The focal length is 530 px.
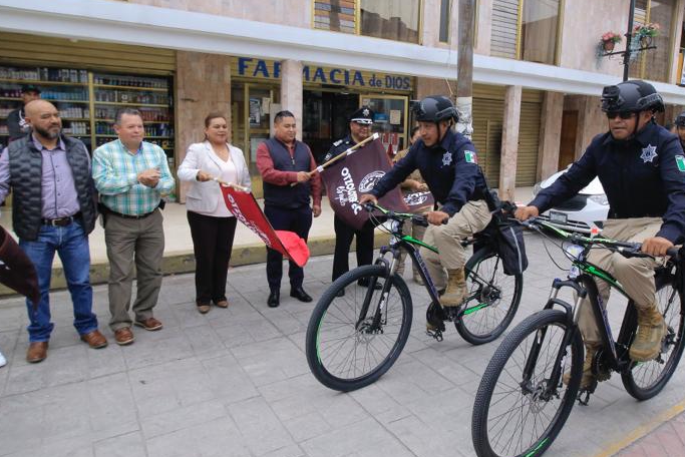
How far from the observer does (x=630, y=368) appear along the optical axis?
319 centimetres

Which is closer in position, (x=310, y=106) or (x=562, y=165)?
(x=310, y=106)

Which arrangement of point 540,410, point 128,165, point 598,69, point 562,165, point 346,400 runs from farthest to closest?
point 562,165, point 598,69, point 128,165, point 346,400, point 540,410

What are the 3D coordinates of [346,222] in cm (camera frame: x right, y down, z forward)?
(5, -6, 535)

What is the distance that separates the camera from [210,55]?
967 cm

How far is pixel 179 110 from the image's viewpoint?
9641 millimetres

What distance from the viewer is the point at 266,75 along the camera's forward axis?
33.6ft

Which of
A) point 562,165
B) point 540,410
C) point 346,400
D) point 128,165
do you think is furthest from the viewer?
point 562,165

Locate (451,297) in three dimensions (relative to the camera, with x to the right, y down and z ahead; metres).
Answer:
(0.83, 0.51, 3.93)

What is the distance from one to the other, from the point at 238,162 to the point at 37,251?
5.72 feet

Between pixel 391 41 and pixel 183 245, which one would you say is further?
pixel 391 41

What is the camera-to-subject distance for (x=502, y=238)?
164 inches

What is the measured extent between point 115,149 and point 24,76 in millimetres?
5891

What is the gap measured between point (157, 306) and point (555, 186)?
3839 millimetres

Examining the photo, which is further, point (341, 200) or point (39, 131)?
point (341, 200)

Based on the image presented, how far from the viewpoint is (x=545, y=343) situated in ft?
8.87

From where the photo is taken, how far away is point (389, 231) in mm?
3728

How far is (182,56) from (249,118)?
5.24 feet

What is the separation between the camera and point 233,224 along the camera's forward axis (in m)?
5.04

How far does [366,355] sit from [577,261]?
1.64 metres

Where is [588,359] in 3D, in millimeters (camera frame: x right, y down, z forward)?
(1512, 804, 3156)

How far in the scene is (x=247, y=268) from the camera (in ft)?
21.9

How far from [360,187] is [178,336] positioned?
2.09 metres
